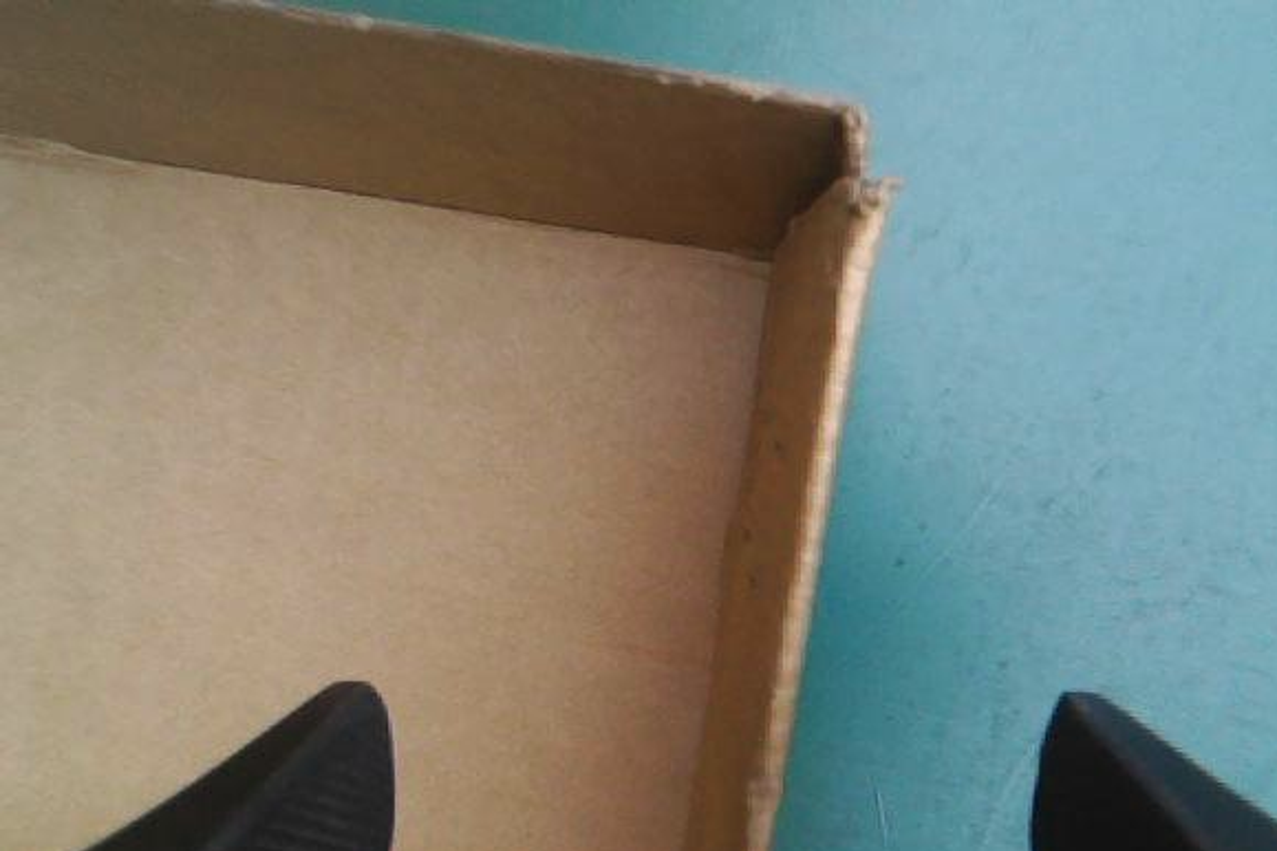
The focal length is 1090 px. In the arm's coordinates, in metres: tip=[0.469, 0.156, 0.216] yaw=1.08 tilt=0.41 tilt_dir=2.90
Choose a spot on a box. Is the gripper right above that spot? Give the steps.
Box: at (428, 351)
Spot straight below the gripper: (766, 640)
Error right in the image ≈ -0.080 m
Error up in the image ≈ 0.065 m
Image right, in the arm's axes = (cos(yaw), sin(yaw)) = (cos(1.08), sin(1.08)) = (0.471, 0.882)
Image up, in the arm's axes = (-sin(yaw), cos(yaw)) = (-0.882, 0.471)
Move = error right × image right + error up × image up = -0.080 × (0.471, 0.882) + 0.065 × (-0.882, 0.471) = (-0.095, -0.040) m
Goal = tip + move = (0.469, 0.156) + (-0.095, -0.040) = (0.374, 0.116) m
Distance to move = √((-0.095)² + (-0.040)²) = 0.103 m
Lined up (within 0.02 m)? 0.103 ≥ 0.02, so no
